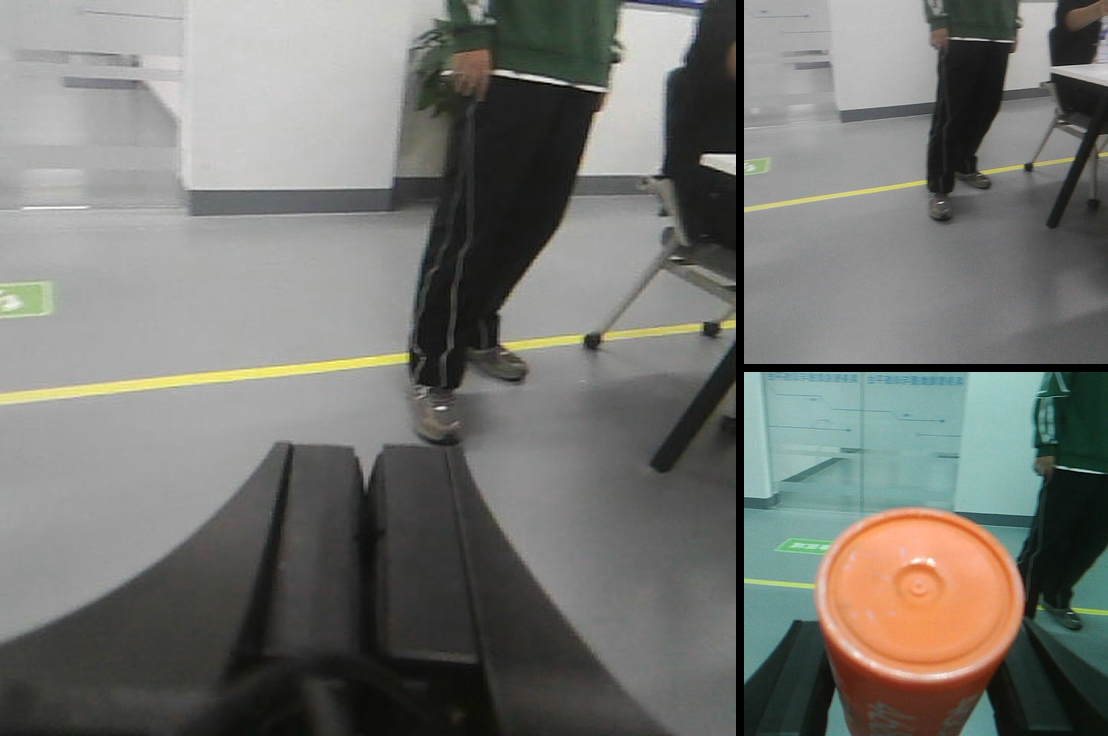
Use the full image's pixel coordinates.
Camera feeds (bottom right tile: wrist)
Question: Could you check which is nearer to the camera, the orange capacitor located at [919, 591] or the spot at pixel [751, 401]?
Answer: The orange capacitor located at [919, 591]

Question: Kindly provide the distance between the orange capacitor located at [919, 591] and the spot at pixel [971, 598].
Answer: Around 1.2cm

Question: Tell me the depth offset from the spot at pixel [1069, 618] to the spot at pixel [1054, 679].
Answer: Around -191.4cm

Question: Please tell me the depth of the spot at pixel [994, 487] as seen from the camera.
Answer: Around 315.1cm

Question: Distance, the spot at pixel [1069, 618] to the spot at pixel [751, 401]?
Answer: Around 286.7cm

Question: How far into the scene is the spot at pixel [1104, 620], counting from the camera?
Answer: Around 201.0cm

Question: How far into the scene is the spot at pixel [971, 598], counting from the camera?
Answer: Around 8.7cm

